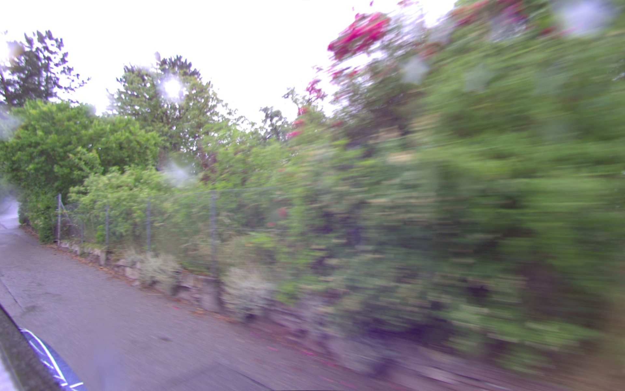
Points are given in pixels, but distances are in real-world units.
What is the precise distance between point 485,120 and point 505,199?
69 cm

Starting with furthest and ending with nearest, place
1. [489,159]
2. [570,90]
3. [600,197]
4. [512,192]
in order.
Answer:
[570,90], [512,192], [489,159], [600,197]

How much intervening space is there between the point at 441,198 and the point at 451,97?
42.1 inches

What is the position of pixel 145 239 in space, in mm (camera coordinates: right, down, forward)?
(-3322, 901, 6638)

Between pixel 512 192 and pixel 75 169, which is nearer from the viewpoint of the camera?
pixel 512 192

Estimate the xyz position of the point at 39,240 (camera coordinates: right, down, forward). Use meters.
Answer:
(-10.15, 1.70, 12.29)

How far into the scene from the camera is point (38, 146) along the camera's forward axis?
10689 millimetres

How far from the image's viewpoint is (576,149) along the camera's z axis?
178 centimetres

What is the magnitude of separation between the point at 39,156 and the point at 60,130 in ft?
3.49

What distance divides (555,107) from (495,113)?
0.39 metres

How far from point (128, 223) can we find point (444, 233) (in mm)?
7173

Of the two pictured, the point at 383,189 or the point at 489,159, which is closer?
the point at 489,159

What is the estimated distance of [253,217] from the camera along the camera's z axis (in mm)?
5718

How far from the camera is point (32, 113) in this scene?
1042cm

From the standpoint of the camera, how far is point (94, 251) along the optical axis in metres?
7.83

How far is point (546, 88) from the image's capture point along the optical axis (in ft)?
7.00

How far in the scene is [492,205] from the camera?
212cm

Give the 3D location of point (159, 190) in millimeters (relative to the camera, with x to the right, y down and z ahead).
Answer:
(-3120, -72, 6837)

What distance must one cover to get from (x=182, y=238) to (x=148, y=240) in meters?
0.63

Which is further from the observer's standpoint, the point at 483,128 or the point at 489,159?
the point at 483,128

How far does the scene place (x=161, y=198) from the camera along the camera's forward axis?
22.5ft

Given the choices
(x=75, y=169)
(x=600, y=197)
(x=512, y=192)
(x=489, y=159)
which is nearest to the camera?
(x=600, y=197)

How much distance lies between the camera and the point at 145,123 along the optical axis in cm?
2144
